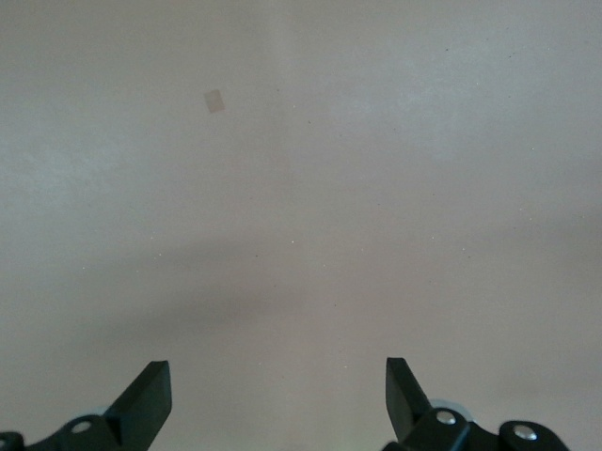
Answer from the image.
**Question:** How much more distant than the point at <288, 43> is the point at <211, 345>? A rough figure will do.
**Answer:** about 90 mm

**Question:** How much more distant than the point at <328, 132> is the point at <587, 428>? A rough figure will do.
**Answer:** about 103 mm

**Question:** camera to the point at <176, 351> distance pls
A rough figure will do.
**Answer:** about 611 mm

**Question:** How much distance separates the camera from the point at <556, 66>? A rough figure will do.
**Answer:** about 531 mm

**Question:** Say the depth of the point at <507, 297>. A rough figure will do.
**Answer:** about 599 mm

